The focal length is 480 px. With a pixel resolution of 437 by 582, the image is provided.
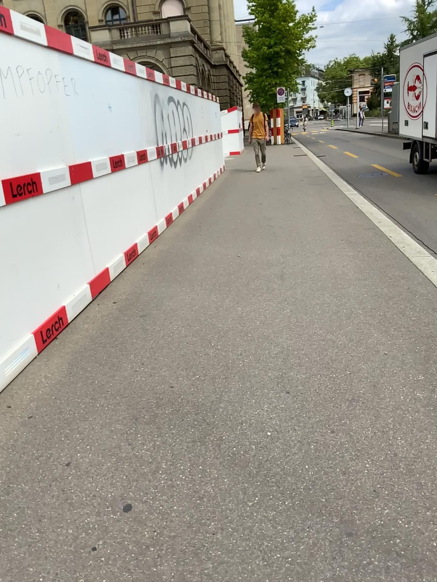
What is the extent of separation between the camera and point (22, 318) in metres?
3.11

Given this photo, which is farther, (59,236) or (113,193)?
(113,193)

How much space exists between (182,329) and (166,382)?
73 cm

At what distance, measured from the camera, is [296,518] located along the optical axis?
1.76 m

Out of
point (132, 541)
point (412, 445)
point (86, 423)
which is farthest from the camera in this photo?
point (86, 423)

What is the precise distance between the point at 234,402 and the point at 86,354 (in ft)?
3.75

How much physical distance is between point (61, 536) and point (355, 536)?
104 centimetres

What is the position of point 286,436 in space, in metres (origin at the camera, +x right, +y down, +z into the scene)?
(0.31, 0.67, 2.21)

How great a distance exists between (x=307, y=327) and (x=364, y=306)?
58cm

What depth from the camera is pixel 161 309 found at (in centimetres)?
383

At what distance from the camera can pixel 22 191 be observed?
3.14 metres

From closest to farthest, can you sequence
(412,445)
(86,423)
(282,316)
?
1. (412,445)
2. (86,423)
3. (282,316)

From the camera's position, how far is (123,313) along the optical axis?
3.79 metres

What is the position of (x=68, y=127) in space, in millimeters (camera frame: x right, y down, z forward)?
(-1212, -1300, 3875)

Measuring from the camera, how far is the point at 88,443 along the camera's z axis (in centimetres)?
224

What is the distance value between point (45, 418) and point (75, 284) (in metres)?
1.64

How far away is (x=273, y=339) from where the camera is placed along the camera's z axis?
3199 millimetres

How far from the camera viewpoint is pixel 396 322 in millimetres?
3342

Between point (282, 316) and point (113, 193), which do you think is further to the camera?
point (113, 193)

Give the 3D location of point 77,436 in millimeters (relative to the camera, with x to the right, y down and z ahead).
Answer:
(-674, 700, 2295)

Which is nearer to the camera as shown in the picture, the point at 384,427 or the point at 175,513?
the point at 175,513

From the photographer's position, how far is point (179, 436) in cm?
225

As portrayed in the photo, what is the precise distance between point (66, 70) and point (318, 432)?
10.9 ft
